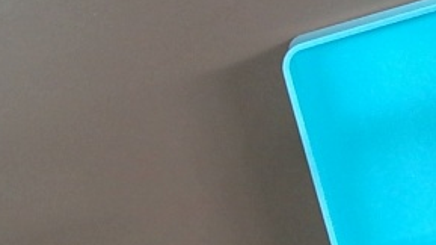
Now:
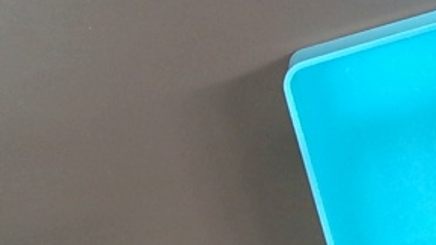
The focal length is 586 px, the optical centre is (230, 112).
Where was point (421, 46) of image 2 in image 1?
[418, 32]
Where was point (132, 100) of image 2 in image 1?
[135, 85]
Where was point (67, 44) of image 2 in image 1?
[72, 30]
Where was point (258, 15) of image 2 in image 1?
[259, 2]
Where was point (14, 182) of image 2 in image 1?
[20, 165]
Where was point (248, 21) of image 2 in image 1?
[249, 8]
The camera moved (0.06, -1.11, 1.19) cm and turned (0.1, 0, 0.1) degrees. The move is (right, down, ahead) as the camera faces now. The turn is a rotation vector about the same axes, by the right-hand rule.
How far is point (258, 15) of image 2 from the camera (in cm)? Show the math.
In image 1: (259, 2)
Lens distortion: small
With the camera's turn undone = (259, 2) rotated by (-0.1, 0, -0.1) degrees = (259, 3)
Shift in y = 3 - 15 = -12 px
Pixels from centre = 3 - 112 = -109 px
Depth = (focal length * move down - pixels from centre * move ahead) / shift = (586 * (-1.11) - (-109) * 1.19) / (-12) = (-650.46 - (-129.71)) / (-12) = -520.75 / (-12) = 43.4 cm
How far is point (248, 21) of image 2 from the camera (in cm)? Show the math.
In image 1: (249, 8)
Lens distortion: small
With the camera's turn undone = (249, 8) rotated by (-0.1, 0, -0.1) degrees = (249, 9)
Shift in y = 9 - 21 = -12 px
Pixels from centre = 9 - 112 = -103 px
Depth = (focal length * move down - pixels from centre * move ahead) / shift = (586 * (-1.11) - (-103) * 1.19) / (-12) = (-650.46 - (-122.57)) / (-12) = -527.89 / (-12) = 44.0 cm
